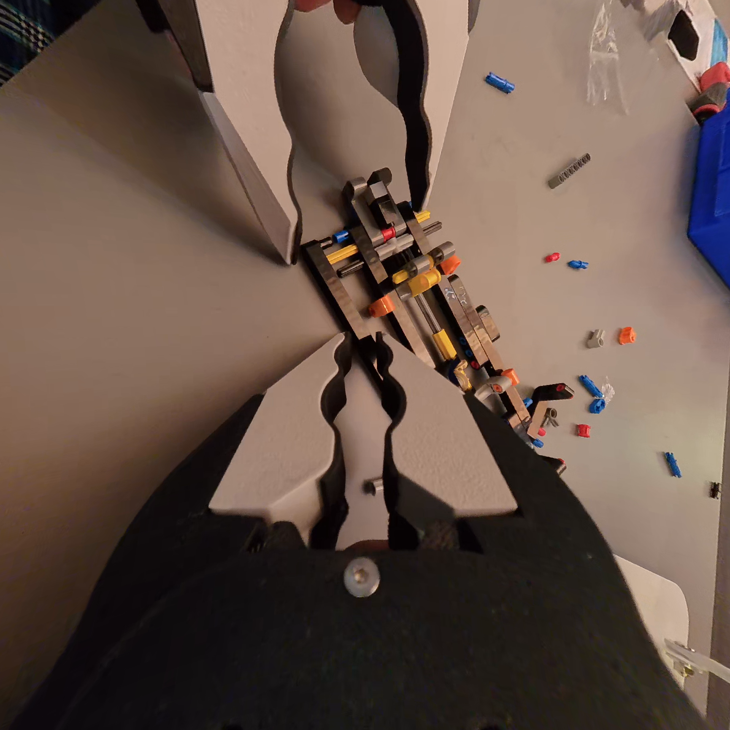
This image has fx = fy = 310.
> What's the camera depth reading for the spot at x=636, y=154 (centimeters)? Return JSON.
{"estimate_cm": 31}
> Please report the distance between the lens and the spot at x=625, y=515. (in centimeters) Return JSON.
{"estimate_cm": 24}
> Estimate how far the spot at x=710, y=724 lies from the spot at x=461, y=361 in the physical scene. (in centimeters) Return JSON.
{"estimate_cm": 40}
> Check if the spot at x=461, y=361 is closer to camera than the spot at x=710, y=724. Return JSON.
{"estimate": true}
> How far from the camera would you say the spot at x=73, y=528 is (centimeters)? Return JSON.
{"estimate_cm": 11}
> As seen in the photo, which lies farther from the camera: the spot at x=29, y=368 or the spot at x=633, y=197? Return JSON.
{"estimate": "spot at x=633, y=197"}
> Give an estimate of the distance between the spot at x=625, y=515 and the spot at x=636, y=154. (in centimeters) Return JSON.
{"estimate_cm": 34}
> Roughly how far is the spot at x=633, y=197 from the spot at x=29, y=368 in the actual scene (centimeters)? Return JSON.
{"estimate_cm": 45}
